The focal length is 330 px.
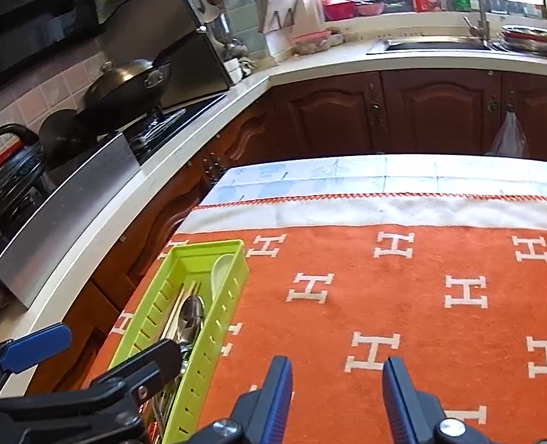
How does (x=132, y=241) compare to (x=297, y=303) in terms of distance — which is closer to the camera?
(x=297, y=303)

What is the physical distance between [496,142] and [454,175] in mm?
568

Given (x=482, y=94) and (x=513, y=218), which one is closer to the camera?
(x=513, y=218)

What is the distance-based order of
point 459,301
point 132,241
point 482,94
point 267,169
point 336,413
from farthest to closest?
point 482,94 > point 267,169 > point 132,241 > point 459,301 > point 336,413

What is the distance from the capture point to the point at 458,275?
311 mm

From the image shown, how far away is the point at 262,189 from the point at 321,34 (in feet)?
2.975

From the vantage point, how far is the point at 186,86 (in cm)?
103.1

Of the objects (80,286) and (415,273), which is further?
(80,286)

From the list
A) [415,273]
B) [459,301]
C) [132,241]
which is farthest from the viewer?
[132,241]

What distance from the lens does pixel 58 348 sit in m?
0.176

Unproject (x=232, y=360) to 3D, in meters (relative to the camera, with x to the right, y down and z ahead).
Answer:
(-0.047, 0.143, 0.322)

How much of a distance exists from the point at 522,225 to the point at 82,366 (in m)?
0.681

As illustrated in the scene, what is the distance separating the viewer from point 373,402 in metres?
0.238

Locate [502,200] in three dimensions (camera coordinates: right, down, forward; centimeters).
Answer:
(31.5, -4.4, 38.1)

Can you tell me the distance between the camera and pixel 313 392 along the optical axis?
0.265 meters

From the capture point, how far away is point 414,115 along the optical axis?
0.914 metres

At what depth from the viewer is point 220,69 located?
942 mm

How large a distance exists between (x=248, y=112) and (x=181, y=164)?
351 mm

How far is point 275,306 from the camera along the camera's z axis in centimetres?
36.2

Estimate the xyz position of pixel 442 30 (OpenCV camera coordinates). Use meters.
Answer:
(0.651, -0.862, 1.096)

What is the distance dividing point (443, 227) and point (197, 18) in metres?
0.897

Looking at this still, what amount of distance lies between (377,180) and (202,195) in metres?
0.410

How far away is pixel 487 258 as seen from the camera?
0.314 metres
